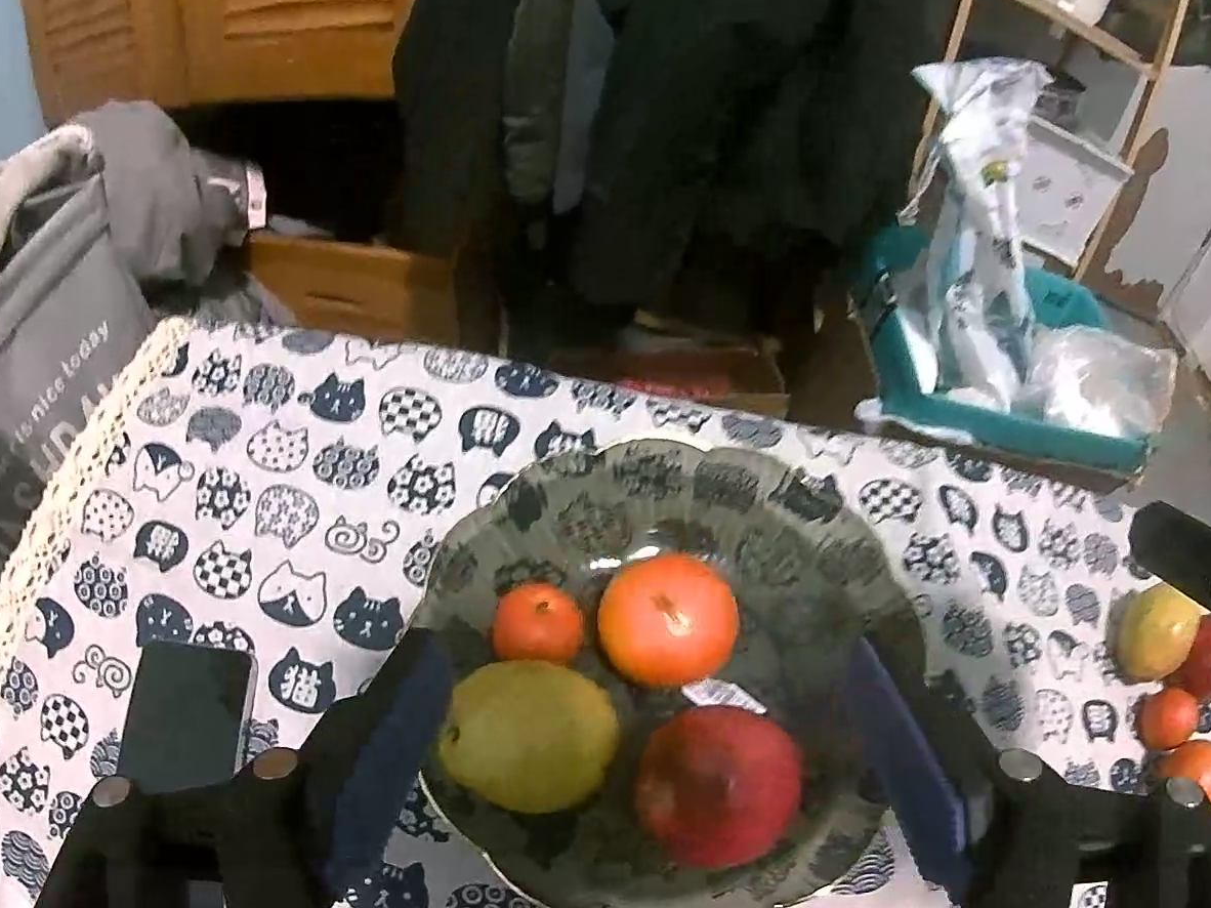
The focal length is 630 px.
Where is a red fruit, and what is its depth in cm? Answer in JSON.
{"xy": [538, 620], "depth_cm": 28.2}
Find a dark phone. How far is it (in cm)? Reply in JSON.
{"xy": [191, 695], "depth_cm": 24.6}
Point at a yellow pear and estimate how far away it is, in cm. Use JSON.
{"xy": [533, 736], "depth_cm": 22.8}
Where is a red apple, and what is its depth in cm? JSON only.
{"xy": [720, 773], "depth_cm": 21.7}
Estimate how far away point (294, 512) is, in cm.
32.9
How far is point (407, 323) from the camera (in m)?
0.768
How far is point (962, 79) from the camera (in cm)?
37.9
